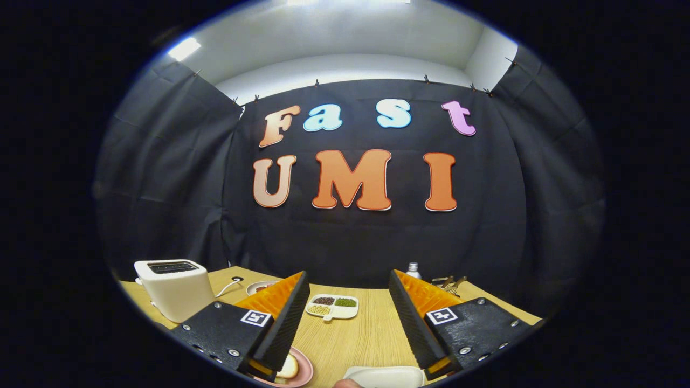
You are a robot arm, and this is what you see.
Q1. Depth estimate for the point at (x=498, y=217), please.
A1. Approximately 625 millimeters.

Q2. which of the point at (x=290, y=74) and the point at (x=205, y=148) does the camera see from farther away
A2. The point at (x=290, y=74).

Q3. How far from the camera would you say the point at (x=216, y=214) is?
A3. Approximately 918 millimeters.

